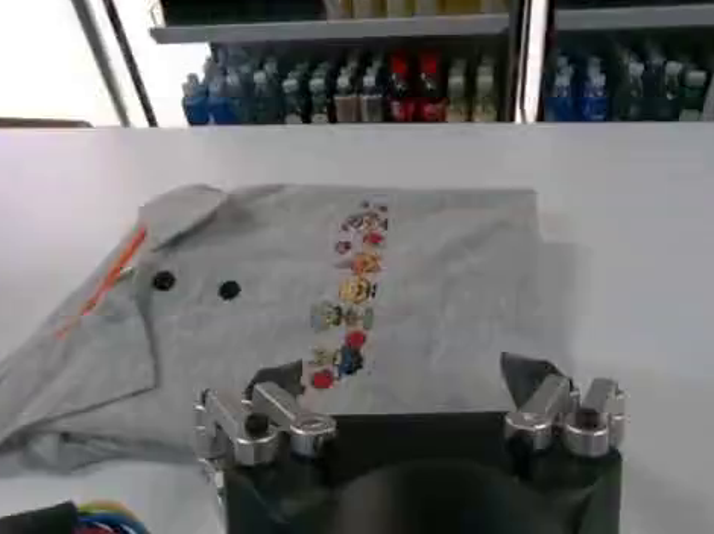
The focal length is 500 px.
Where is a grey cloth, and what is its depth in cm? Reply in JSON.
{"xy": [85, 401], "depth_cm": 26.8}
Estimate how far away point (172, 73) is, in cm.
201.2
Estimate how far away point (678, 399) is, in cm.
25.4
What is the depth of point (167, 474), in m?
0.242
